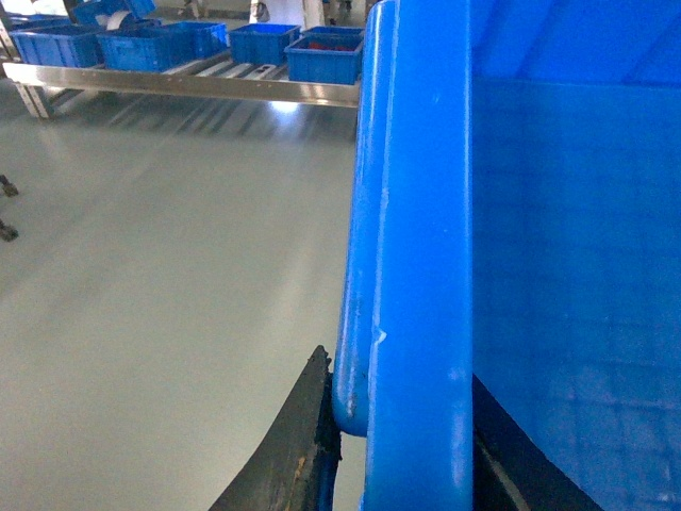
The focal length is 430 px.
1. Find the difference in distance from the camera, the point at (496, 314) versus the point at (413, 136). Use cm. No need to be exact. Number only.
15
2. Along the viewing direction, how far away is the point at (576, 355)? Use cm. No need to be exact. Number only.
22
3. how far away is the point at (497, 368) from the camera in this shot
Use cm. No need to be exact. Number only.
22
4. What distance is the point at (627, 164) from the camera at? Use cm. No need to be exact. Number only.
25
